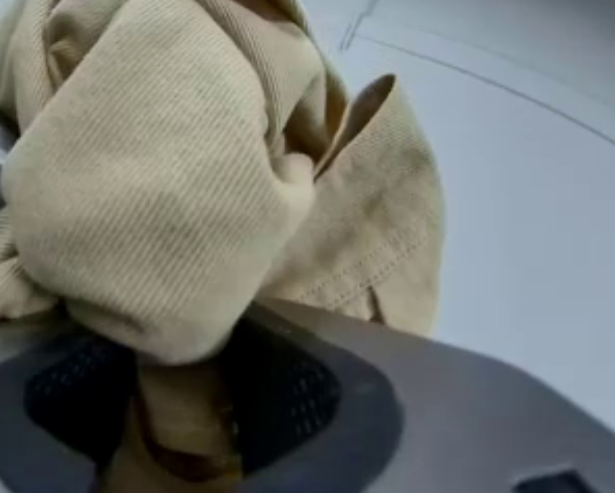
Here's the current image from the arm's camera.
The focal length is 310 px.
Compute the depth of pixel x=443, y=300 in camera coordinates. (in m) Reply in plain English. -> Its depth is about 1.36 m.
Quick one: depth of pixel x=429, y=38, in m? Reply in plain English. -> 1.36 m, roughly.
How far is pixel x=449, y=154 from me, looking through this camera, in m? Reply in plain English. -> Estimated at 1.35 m.
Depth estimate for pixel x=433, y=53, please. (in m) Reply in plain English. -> It's about 1.36 m away.
